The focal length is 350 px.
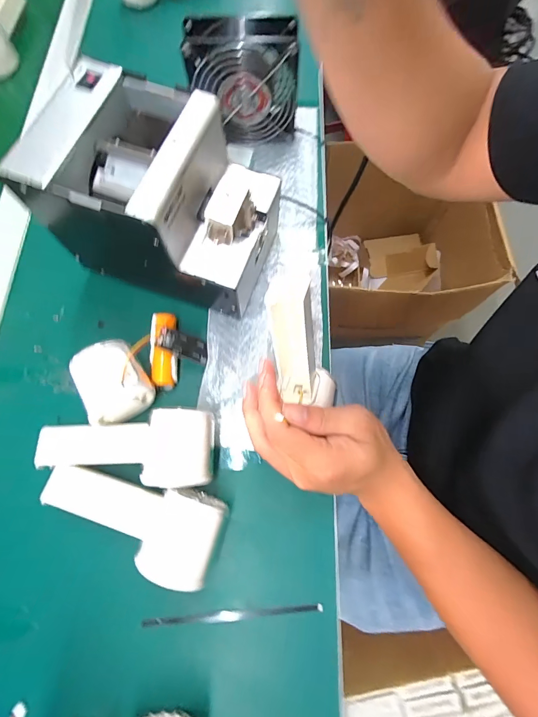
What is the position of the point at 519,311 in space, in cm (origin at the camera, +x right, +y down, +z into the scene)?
(20.7, -4.0, 27.9)

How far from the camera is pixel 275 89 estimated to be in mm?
362

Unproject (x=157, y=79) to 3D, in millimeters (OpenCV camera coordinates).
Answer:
(-210, -529, 618)

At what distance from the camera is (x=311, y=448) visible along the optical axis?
24.9cm

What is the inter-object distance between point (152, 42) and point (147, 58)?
1.27 inches

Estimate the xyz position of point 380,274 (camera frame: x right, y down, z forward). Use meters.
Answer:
(0.342, -0.263, 1.036)

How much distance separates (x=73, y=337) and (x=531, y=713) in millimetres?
493

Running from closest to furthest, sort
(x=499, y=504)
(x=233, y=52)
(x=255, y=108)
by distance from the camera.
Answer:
(x=499, y=504)
(x=233, y=52)
(x=255, y=108)

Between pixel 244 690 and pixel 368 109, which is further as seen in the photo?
pixel 244 690

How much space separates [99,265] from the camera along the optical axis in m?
0.357

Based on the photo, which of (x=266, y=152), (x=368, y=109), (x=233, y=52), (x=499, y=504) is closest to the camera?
(x=368, y=109)

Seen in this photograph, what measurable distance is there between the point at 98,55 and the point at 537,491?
84.5cm

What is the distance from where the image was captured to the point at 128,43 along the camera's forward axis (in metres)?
0.545

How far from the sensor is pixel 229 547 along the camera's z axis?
31.5cm

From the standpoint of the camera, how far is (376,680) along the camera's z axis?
1.773 ft

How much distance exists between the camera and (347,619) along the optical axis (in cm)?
44.5

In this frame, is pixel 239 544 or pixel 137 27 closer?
pixel 239 544

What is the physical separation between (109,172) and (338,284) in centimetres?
92.7

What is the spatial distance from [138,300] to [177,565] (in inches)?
9.89

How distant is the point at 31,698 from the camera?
0.928 feet

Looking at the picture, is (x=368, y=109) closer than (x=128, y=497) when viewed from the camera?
Yes

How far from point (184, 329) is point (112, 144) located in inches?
6.89

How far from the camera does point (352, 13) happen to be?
162mm
